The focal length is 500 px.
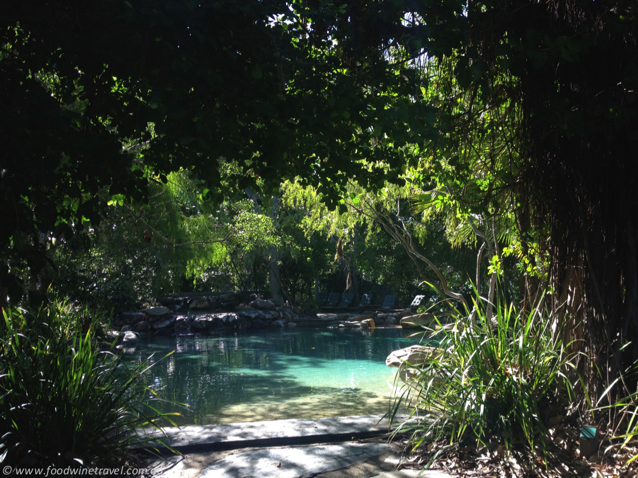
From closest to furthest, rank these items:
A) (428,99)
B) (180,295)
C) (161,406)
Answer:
(428,99)
(161,406)
(180,295)

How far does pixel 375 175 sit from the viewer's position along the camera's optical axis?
390 centimetres

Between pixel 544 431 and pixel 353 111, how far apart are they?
2.10 m

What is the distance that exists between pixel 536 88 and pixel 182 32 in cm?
216

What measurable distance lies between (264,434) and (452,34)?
8.93 feet

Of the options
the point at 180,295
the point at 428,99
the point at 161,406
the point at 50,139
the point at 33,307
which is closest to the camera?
the point at 50,139

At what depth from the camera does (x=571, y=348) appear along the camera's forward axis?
3.12 metres

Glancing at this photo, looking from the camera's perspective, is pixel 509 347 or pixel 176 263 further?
pixel 176 263

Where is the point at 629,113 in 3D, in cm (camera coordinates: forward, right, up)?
(269, 167, 68)

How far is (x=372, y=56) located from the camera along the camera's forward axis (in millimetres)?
3172

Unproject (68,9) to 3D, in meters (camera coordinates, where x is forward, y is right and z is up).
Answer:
(2.88, -1.44, 1.33)

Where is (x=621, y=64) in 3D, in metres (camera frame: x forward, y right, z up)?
(2.92, 1.77, 1.02)

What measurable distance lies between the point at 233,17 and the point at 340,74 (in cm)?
76

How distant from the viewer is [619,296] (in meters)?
2.91

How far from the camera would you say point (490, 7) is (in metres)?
3.02

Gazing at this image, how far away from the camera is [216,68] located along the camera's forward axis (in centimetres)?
273

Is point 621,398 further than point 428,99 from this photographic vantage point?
No

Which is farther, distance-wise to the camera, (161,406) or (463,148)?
(161,406)

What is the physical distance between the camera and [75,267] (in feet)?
38.5

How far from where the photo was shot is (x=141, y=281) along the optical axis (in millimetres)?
14750

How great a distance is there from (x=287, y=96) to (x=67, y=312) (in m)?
4.26

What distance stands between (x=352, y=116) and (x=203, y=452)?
2306 mm

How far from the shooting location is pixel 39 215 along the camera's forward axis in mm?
2846
